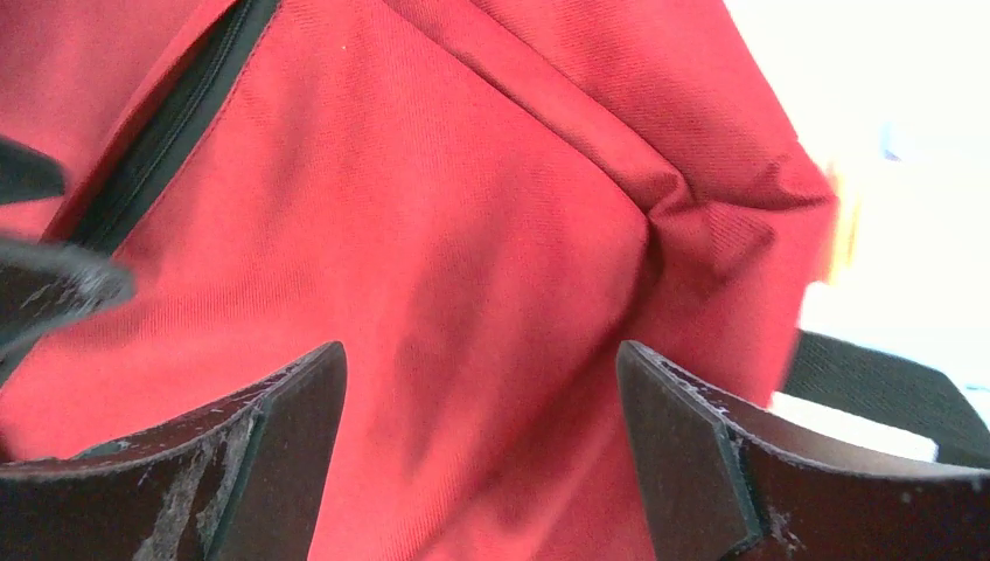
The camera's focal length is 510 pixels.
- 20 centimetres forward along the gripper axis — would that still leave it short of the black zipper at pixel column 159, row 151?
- No.
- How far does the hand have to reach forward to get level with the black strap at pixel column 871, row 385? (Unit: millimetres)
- About 10 millimetres, forward only.
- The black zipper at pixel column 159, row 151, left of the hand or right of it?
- The black zipper at pixel column 159, row 151? left.
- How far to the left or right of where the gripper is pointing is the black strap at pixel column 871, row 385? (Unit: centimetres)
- 14.4 centimetres to the right, approximately.
